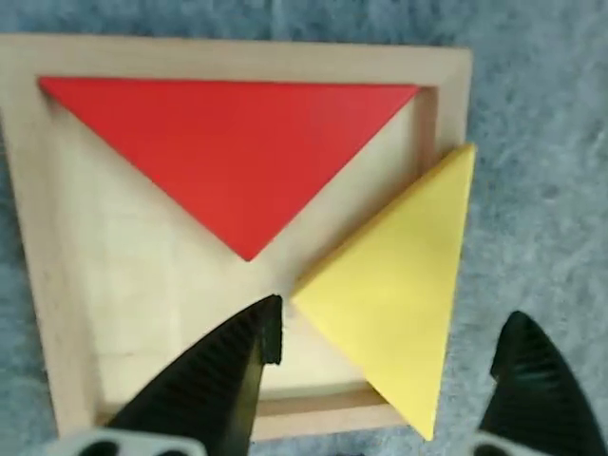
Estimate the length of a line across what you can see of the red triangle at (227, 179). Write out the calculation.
Physical size ~ 4.4 cm
Opposite edges: (226, 244), (229, 81)
Size in the image = sqrt((229 - 226)**2 + (244 - 81)**2) = 163 px
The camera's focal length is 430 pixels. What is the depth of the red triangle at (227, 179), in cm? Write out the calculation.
Distance from the camera = focal length * physical size / size in the image = 430 * 4.4 / 163 = 11.6 cm
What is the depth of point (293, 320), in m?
0.14
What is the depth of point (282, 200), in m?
0.12
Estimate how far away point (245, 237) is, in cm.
12.2
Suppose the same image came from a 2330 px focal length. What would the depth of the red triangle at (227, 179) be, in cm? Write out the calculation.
Distance from the camera = focal length * physical size / size in the image = 2330 * 4.4 / 163 = 62.9 cm
